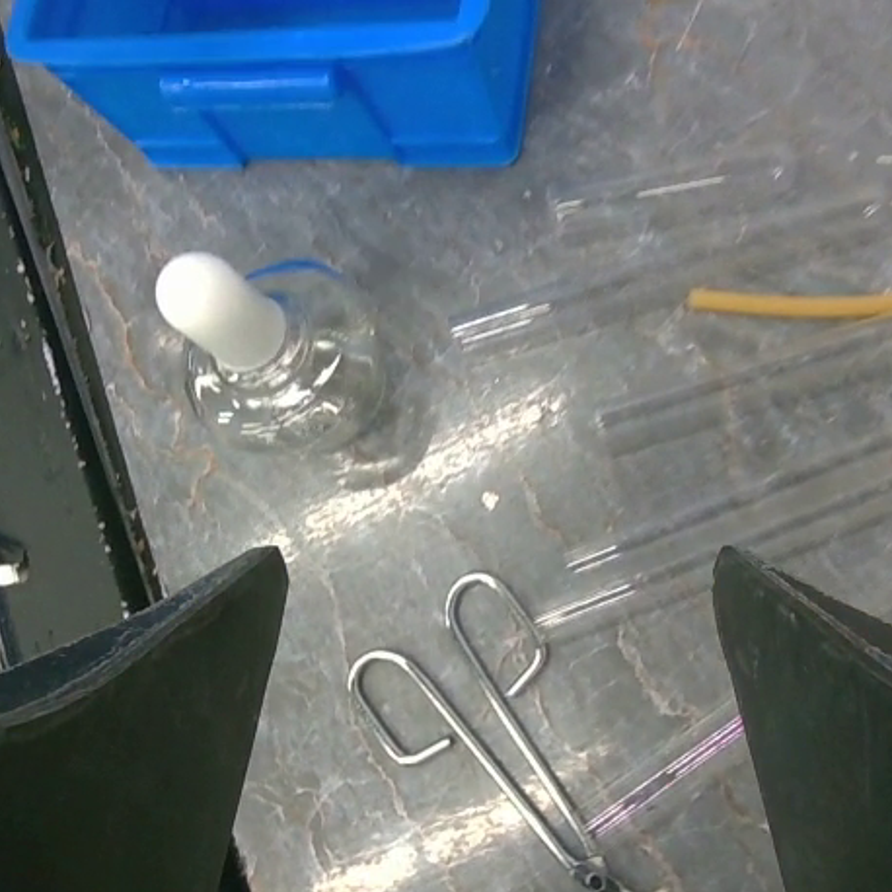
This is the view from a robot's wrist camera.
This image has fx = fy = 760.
Prompt: If I push the tan rubber tube from its right side, will it move away from the centre or toward the centre of the photo?
Response: Toward the centre.

Prompt: Splitting the photo into two halves along a vertical line through the gripper, is the tan rubber tube missing from the left or right part?
Response: Left.

